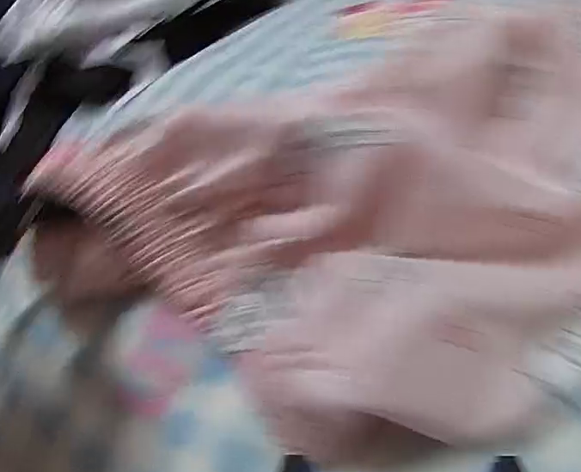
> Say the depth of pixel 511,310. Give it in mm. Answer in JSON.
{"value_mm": 150}
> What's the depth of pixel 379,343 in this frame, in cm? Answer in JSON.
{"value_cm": 15.1}
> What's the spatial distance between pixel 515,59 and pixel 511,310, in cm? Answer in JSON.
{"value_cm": 11.8}
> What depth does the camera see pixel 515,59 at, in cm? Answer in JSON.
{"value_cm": 20.6}
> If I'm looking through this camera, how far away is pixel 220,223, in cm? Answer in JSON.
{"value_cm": 19.5}
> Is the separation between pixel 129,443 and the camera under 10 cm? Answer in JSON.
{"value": false}
